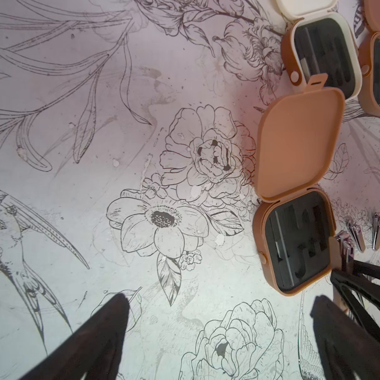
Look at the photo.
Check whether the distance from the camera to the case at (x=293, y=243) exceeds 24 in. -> nope
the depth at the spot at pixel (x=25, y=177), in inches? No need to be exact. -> 8 in
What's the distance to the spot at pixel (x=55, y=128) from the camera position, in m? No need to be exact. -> 0.20 m
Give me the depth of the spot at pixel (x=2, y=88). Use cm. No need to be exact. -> 19 cm
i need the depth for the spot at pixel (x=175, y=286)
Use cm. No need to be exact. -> 23 cm
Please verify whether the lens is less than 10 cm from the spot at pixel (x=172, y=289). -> nope
